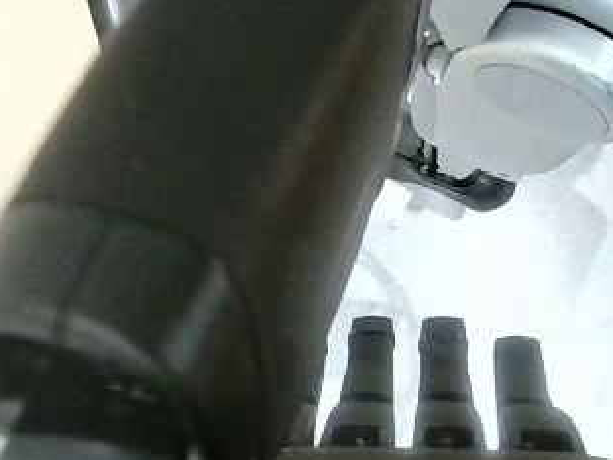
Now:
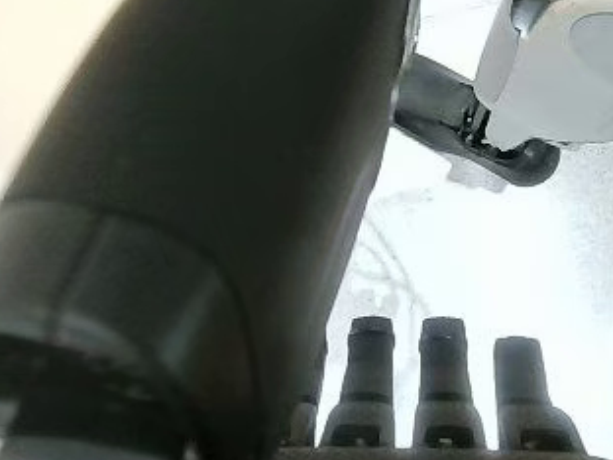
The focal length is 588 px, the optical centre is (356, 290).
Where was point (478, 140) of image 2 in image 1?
[433, 170]
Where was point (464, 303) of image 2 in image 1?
hidden
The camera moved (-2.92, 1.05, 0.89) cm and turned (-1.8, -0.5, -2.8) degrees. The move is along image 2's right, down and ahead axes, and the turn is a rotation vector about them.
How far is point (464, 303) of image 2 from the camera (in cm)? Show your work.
Match in image 1: hidden, so can't triangulate
Estimated depth ≈ 66.2 cm
